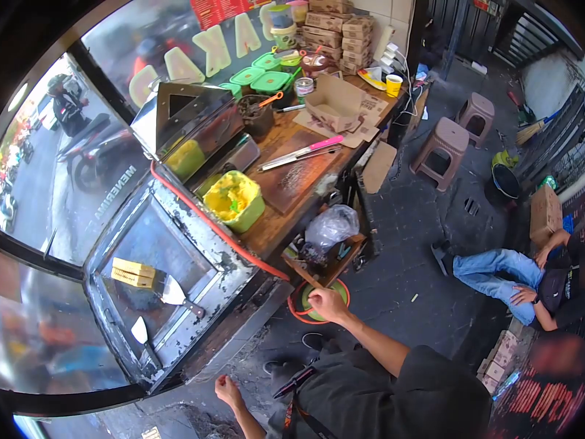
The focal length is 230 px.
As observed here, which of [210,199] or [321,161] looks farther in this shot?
[321,161]

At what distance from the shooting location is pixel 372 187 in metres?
1.145

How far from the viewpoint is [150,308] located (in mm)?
655

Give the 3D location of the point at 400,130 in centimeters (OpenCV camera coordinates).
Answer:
(70.0, -57.3, 126.1)

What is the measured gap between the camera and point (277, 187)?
0.711 meters

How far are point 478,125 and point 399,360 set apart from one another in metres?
2.347

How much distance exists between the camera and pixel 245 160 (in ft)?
2.479

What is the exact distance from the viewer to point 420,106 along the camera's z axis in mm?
1242

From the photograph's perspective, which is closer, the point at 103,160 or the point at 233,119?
the point at 233,119

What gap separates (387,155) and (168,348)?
137.8cm

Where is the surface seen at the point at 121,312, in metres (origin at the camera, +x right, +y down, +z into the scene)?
(-0.679, 0.375, 0.648)

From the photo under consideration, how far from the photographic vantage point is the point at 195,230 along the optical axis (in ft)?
2.395

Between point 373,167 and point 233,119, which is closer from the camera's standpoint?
point 233,119

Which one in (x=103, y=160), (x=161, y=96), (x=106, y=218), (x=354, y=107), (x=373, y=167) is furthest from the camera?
(x=103, y=160)

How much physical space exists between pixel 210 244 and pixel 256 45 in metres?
0.957

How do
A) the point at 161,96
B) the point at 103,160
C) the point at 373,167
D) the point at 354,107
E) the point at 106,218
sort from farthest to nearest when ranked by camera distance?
the point at 103,160
the point at 373,167
the point at 106,218
the point at 354,107
the point at 161,96

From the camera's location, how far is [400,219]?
5.080 feet

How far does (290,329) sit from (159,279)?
0.950m

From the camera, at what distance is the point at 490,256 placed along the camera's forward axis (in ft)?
3.089

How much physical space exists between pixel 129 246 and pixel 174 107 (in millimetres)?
625

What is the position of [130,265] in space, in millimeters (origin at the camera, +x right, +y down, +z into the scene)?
(-594, 174, 658)

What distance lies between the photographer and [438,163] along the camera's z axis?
165.0cm

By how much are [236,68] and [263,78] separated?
196mm
